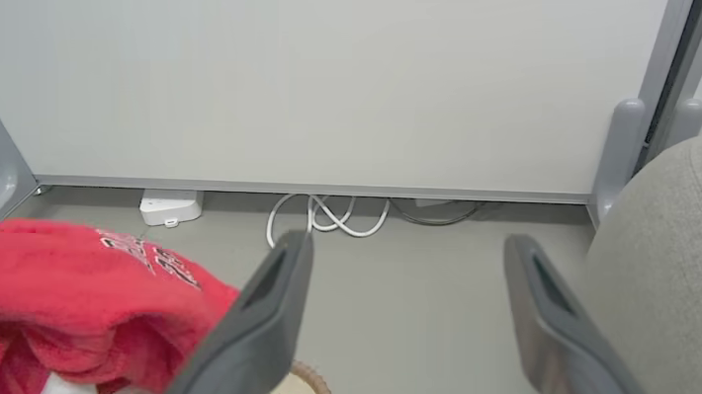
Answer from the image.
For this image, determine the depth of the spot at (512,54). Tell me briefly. Roughly 59.8 cm from the viewpoint.
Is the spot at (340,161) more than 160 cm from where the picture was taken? no
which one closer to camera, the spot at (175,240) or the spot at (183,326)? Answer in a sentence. I'd say the spot at (183,326).
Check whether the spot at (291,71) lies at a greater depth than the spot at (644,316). yes
